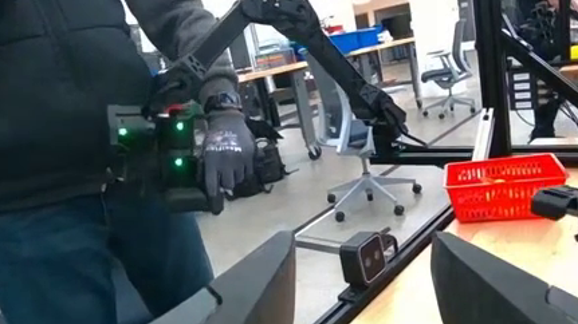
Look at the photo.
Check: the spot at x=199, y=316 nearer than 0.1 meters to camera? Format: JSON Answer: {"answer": true}
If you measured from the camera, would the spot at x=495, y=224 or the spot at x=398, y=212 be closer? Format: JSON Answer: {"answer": "spot at x=495, y=224"}
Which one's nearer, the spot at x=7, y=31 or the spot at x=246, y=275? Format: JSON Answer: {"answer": "spot at x=246, y=275"}
